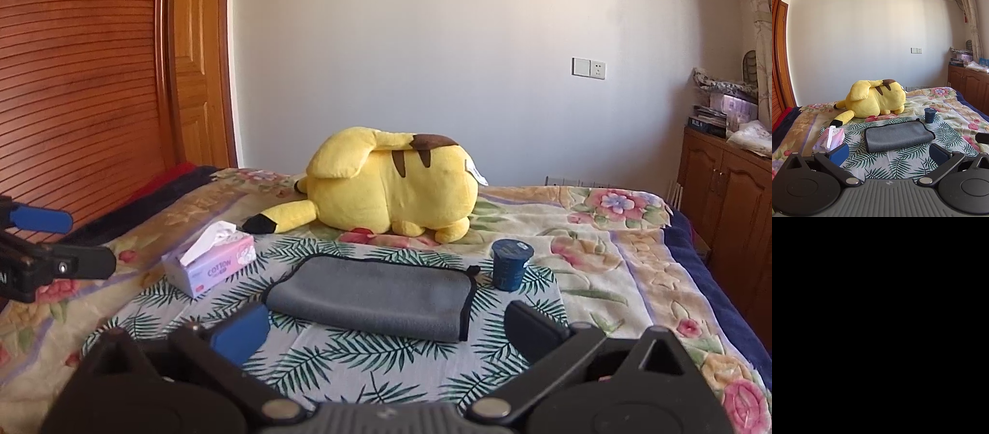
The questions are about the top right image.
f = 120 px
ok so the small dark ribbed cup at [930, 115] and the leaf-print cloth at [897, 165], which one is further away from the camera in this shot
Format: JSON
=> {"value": "small dark ribbed cup"}
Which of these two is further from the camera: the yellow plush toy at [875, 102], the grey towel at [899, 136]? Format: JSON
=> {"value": "yellow plush toy"}
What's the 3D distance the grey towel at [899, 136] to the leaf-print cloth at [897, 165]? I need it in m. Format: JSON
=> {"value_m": 0.152}
